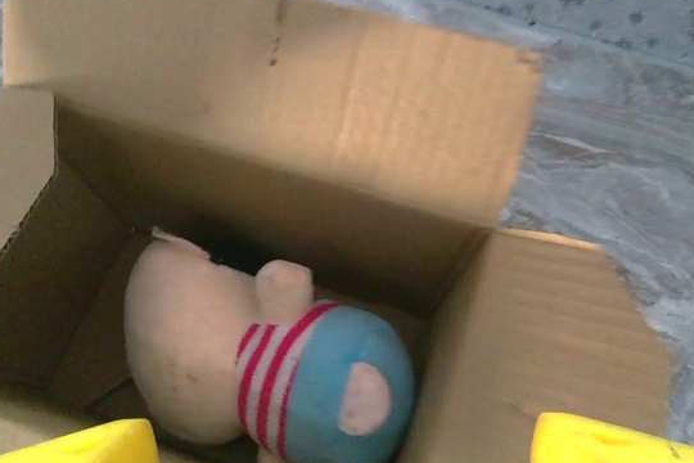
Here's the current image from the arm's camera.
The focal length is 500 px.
<question>Is the plush doll more or less of a hazard to an arm working on the right side of the view than to one on the left?</question>
<answer>less</answer>
<question>Which half of the photo should I crop off to keep the plush doll, left or right?</question>
<answer>right</answer>
